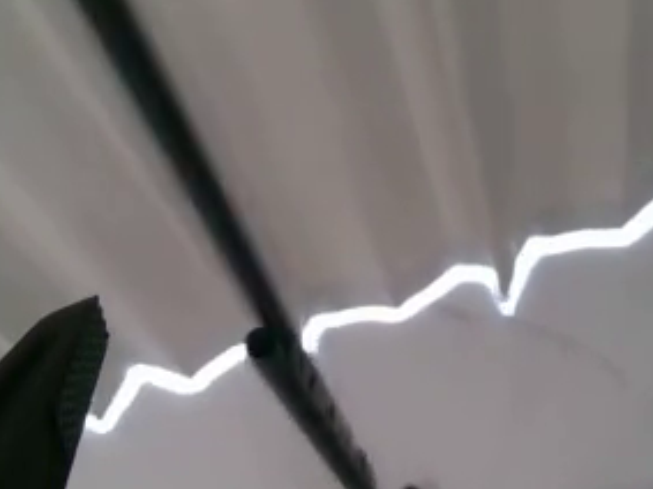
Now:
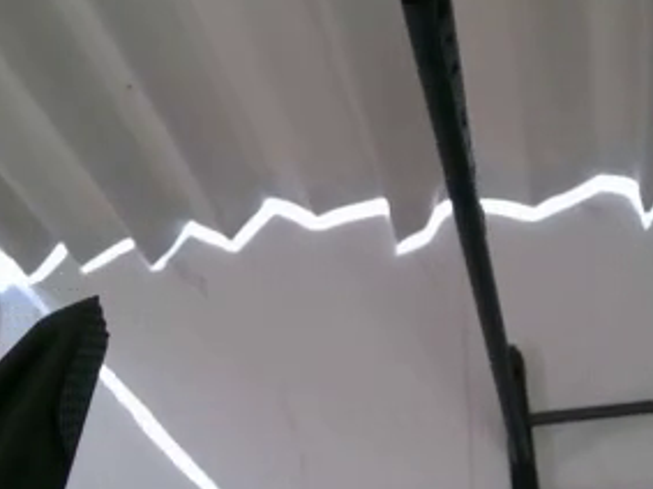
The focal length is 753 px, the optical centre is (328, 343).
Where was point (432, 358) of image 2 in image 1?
out of view
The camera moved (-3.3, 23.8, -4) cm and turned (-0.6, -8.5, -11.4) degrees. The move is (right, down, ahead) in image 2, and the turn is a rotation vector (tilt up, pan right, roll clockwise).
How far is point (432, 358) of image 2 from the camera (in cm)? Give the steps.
In image 1: out of view, so can't triangulate
Depth by eye ≈ 122.1 cm
